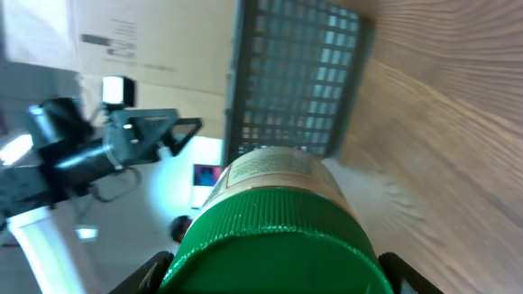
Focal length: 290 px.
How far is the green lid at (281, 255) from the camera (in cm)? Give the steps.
Real size: about 5.3 cm
Edges: (176, 255), (375, 255)
Apparent size = 375 - 176 = 199 px
Depth = focal length * real size / apparent size = 290 * 5.3 / 199 = 7.7 cm
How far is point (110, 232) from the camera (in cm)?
307.8
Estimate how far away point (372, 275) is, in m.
0.079
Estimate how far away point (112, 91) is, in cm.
41.5
